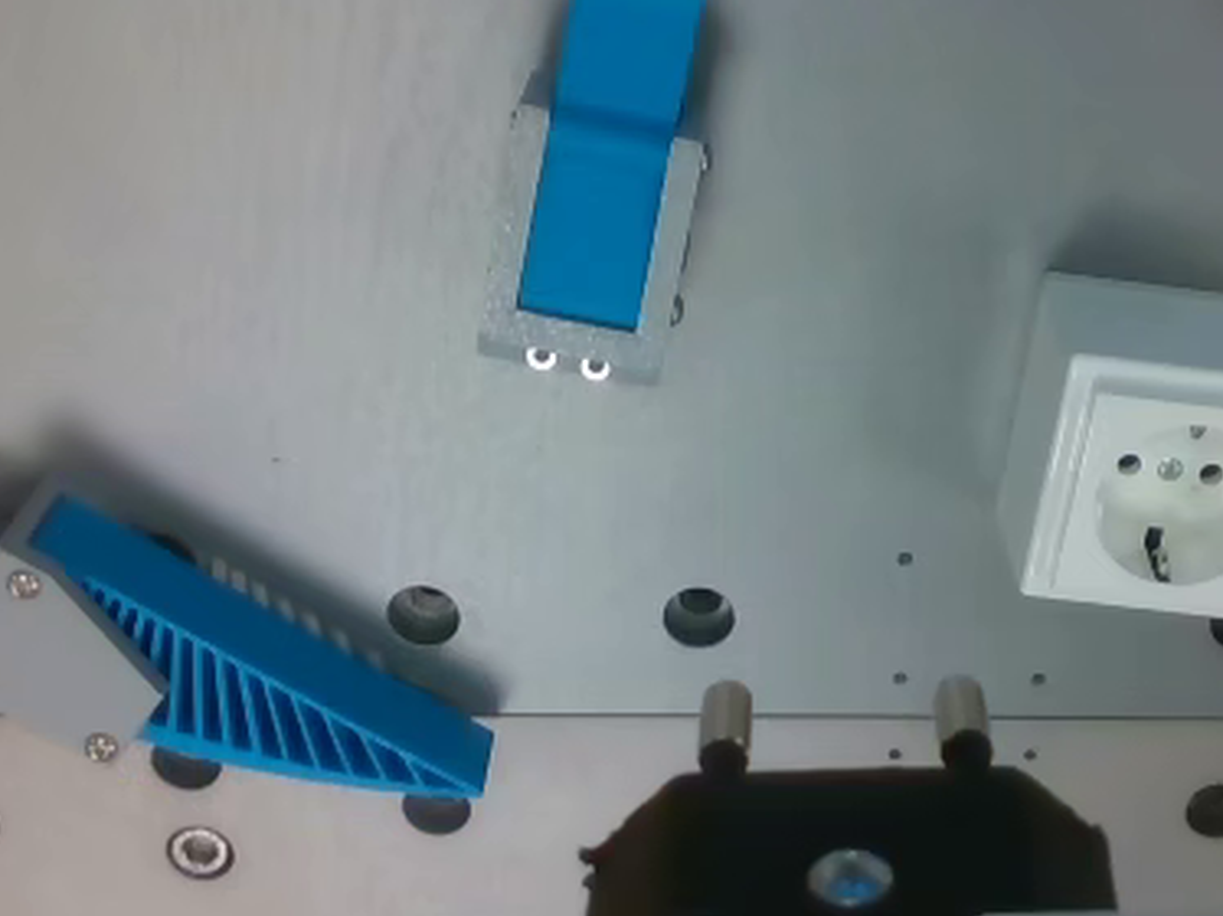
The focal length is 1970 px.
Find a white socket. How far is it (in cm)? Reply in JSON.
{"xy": [1178, 410], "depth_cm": 42.2}
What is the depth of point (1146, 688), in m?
0.518
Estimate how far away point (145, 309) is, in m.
0.460
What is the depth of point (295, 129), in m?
0.441
